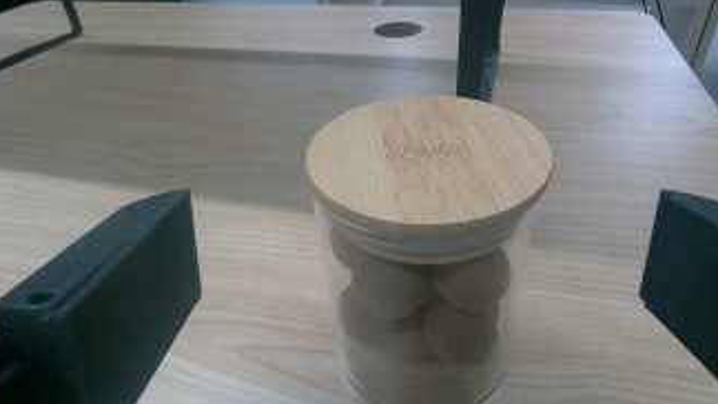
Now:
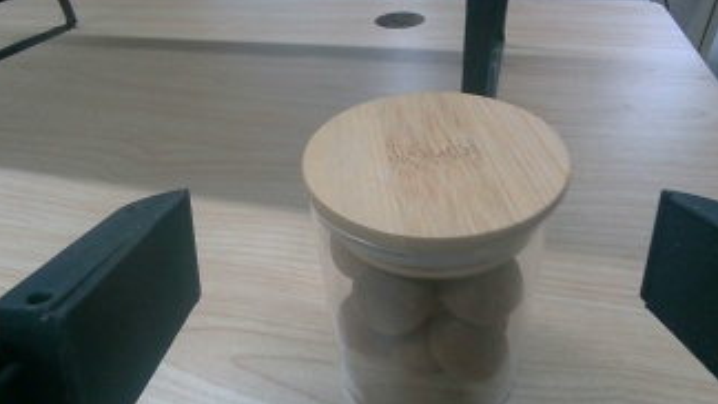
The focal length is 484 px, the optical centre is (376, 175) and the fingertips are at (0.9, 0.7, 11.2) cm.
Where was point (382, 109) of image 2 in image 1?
[380, 111]
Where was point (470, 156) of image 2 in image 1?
[461, 153]
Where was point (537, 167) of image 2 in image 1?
[522, 163]
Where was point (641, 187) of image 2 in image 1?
[629, 189]
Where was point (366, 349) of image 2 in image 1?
[364, 336]
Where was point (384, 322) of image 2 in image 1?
[381, 308]
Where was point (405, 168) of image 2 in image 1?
[401, 164]
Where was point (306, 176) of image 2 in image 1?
[309, 171]
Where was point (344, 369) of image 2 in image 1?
[343, 358]
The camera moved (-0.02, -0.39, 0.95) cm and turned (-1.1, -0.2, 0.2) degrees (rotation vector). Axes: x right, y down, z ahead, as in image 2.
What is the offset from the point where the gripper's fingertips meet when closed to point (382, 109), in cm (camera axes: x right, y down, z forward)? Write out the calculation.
Match in image 1: (380, 111)
Lens distortion: small
Without the rotation = (380, 111) rotated by (1.1, 0.2, -0.2) degrees = (381, 102)
Disparity in y = 102 − 109 = -7 px, too small to triangulate
Estimated depth ≈ 14.7 cm
Right of the camera = (x − centre x) × depth / focal length = (382 − 376) × 14.7 / 484 = 0.2 cm
Down from the camera = (y − centre y) × depth / focal length = (109 − 175) × 14.7 / 484 = -2.0 cm
From the fingertips = (right, down, depth) − fingertips = (0.2, -2.0, 14.7) − (0.9, 0.7, 11.2) = (-0.7, -2.7, 3.5) cm
Between the fingers? no
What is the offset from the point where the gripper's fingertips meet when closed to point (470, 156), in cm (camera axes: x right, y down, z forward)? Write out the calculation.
Match in image 1: (461, 153)
Lens distortion: small
Without the rotation = (461, 153) rotated by (1.1, 0.2, -0.2) degrees = (463, 143)
Disparity in y = 143 − 156 = -13 px
Pixels from centre = 143 − 175 = -32 px
Depth = (focal length × move down − pixels from centre × move ahead) / disparity = (484 × (-0.39) − (-32) × 0.95) / (-13) = (-188.76 − (-30.4)) / (-13) = -158.36 / (-13) = 12.2 cm
Right of the camera = (x − centre x) × depth / focal length = (470 − 376) × 12.2 / 484 = 2.4 cm
Down from the camera = (y − centre y) × depth / focal length = (156 − 175) × 12.2 / 484 = -0.5 cm
From the fingertips = (right, down, depth) − fingertips = (2.4, -0.5, 12.2) − (0.9, 0.7, 11.2) = (1.5, -1.2, 1.0) cm
Between the fingers? maybe
